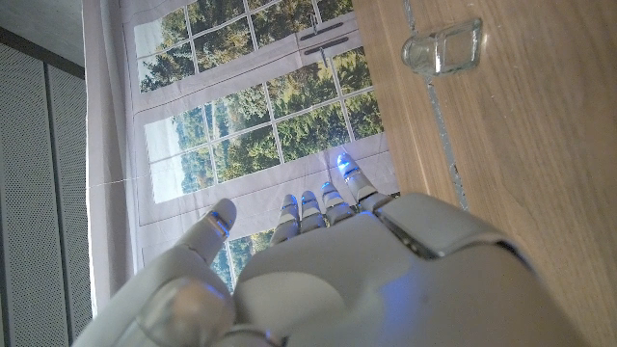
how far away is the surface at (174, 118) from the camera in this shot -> 25.6 inches
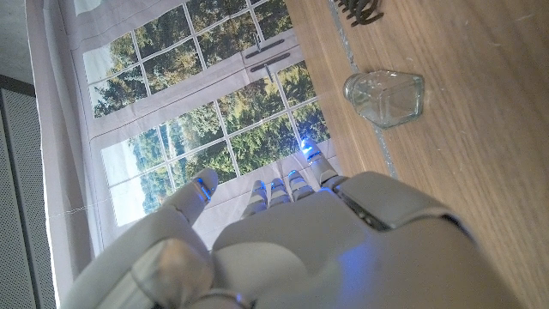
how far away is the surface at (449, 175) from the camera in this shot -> 7.0 inches
